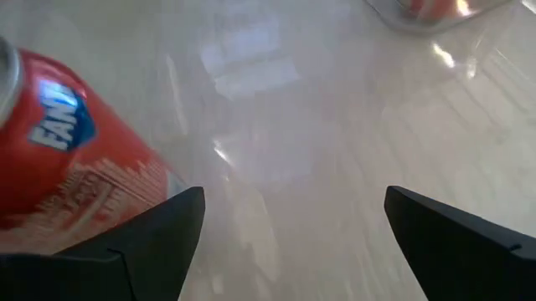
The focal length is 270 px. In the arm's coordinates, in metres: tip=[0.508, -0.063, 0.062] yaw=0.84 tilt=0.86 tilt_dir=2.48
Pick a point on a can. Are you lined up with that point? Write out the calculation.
Can: pixel (58, 143)
Spot straight below the gripper: (298, 231)
Error right in the image ≈ -0.072 m
Error up in the image ≈ 0.004 m
Image right, in the arm's axes = (cos(yaw), sin(yaw)) = (cos(0.84), sin(0.84)) = (0.667, 0.745)
Image up, in the arm's axes = (-sin(yaw), cos(yaw)) = (-0.745, 0.667)
Move = error right · image right + error up · image up = -0.072 · (0.667, 0.745) + 0.004 · (-0.745, 0.667) = (-0.051, -0.051) m
Target = tip + move = (0.508, -0.063) + (-0.051, -0.051) = (0.457, -0.114) m
Length of the move = √((-0.051)² + (-0.051)²) = 0.072 m
Lined up (within 0.02 m)? 0.072 ≥ 0.02, so no
